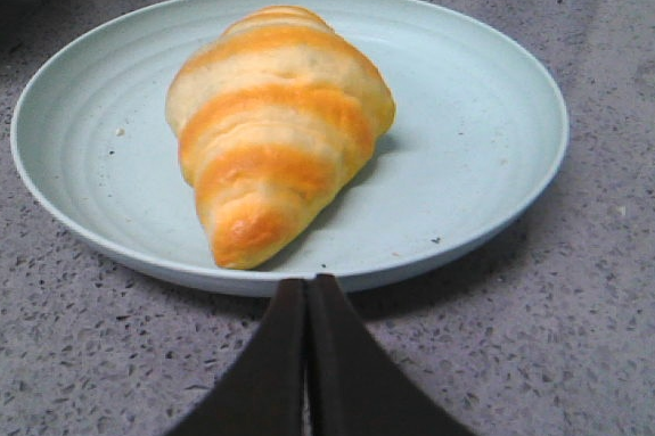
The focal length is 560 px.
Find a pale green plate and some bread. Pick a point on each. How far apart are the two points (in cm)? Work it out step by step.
Pale green plate: pixel (480, 167), depth ~ 21.5 cm
Bread: pixel (275, 128), depth ~ 17.8 cm
Difference in the image plane ~ 7.8 cm
Depth difference = 21.5 - 17.8 = 3.7 cm
Straight-line distance = sqrt(difference in the image plane**2 + depth difference**2) = sqrt(7.8**2 + 3.7**2) = 8.6 cm
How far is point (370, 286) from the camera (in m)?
0.154
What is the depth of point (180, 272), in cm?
14.9
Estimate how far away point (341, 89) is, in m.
0.192
